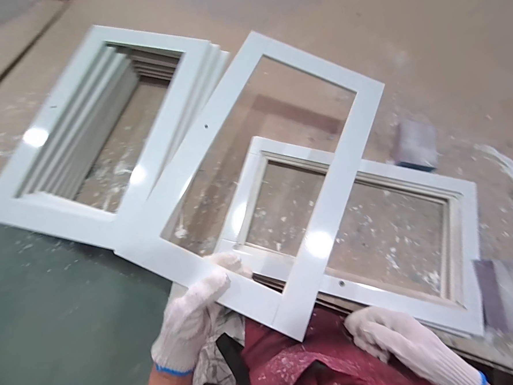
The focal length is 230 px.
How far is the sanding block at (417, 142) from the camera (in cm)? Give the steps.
Endpoints: (414, 121), (414, 169)
Physical size ≈ 9.7 cm
Size in the image = 169 − 121 = 48 px
Depth = focal length × physical size / size in the image = 230 × 9.7 / 48 = 46.5 cm
